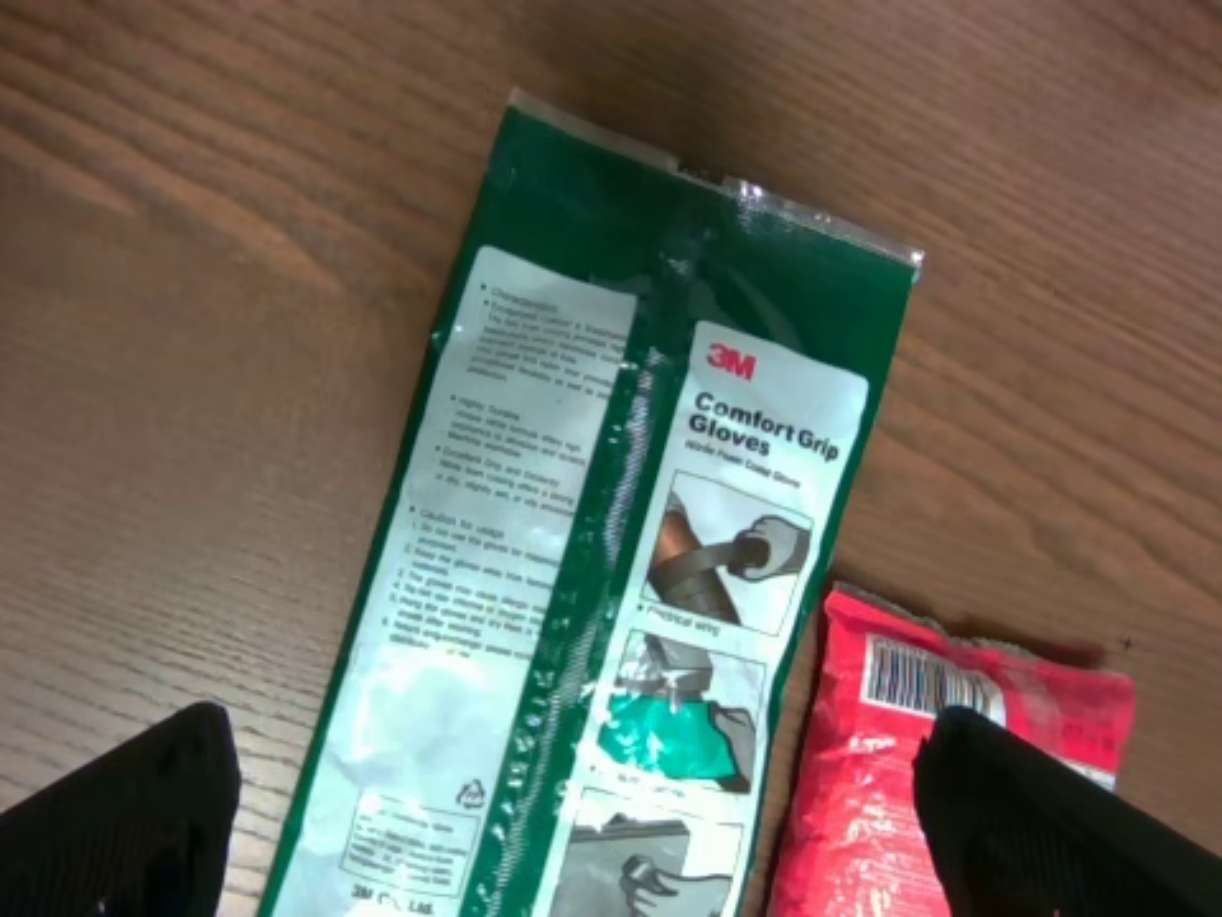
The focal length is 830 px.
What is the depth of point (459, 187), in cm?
25.3
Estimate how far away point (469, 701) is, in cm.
23.3
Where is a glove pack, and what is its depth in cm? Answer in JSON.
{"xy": [594, 561], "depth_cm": 23.9}
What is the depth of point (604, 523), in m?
0.240
